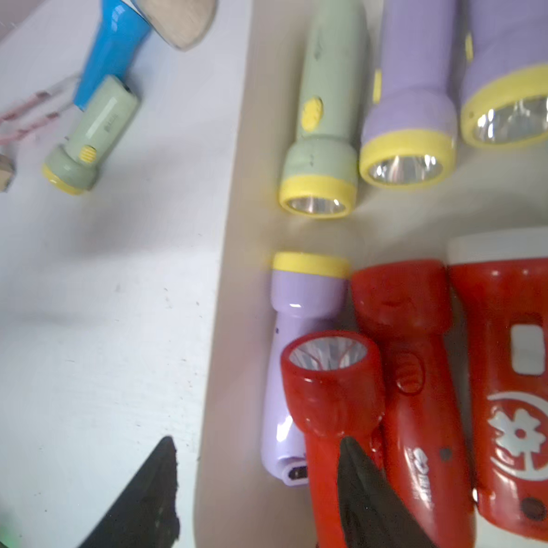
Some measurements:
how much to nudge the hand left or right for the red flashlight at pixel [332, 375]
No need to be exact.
0.03 m to the right.
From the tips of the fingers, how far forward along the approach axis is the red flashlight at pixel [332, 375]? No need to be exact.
0.04 m.
